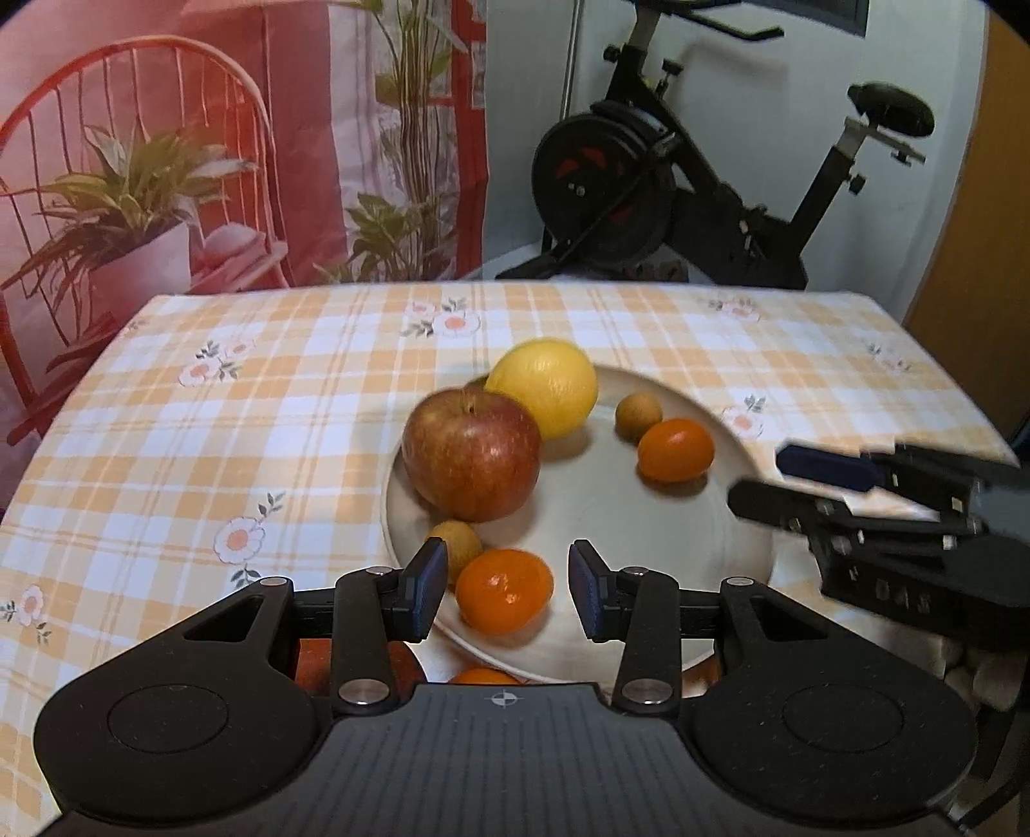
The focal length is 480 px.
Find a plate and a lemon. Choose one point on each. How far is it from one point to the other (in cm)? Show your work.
Plate: at (721, 548), depth ≈ 22.6 cm
Lemon: at (544, 387), depth ≈ 24.4 cm
Offset in the image plane ≈ 12.3 cm
Depth offset = 24.4 - 22.6 = 1.8 cm
Straight-line distance = √(offset in the image plane² + depth offset²) = √(12.3² + 1.8²) = 12.4 cm
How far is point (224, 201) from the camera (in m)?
0.48
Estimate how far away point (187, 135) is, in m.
0.38
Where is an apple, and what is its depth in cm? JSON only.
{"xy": [474, 454], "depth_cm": 20.1}
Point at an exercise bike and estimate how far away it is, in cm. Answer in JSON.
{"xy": [676, 194], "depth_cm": 110.3}
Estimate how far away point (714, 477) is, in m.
0.26
